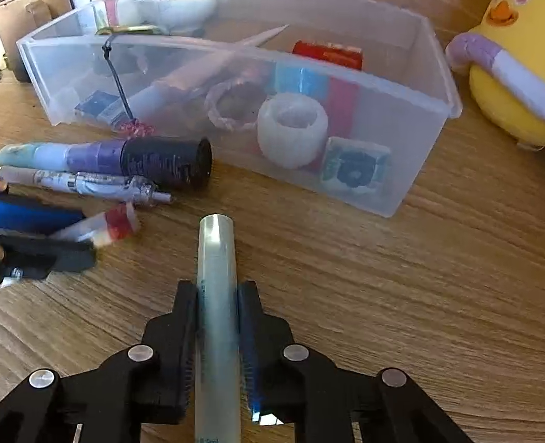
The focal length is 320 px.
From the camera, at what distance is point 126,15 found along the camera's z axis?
22.3 cm

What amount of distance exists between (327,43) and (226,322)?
0.753ft

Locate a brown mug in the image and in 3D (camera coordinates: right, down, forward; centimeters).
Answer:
(32,9), at (-19.5, -18.6, 17.1)

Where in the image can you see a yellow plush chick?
(541,51)

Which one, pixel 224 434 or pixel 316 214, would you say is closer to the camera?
pixel 224 434

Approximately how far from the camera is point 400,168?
13.6cm

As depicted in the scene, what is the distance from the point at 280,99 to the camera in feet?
0.43

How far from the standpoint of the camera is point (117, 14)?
21.2 centimetres

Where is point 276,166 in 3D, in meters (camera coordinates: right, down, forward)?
(0.002, -0.029, 0.167)

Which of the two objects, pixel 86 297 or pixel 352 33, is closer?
pixel 86 297

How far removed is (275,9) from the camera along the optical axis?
0.23 metres

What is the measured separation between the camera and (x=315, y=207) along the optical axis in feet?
0.54

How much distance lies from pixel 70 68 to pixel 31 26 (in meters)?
0.14

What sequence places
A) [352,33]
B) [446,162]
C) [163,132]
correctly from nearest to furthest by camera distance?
[163,132] < [446,162] < [352,33]

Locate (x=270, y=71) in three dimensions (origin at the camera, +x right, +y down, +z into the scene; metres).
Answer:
(0.001, -0.060, 0.120)

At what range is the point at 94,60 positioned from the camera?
14.0cm

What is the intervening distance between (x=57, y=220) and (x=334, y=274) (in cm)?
13.1

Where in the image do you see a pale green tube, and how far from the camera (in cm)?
(217, 326), 10.5 cm

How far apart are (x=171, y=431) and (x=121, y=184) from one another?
4.64 inches

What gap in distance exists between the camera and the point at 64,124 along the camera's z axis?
20.0cm
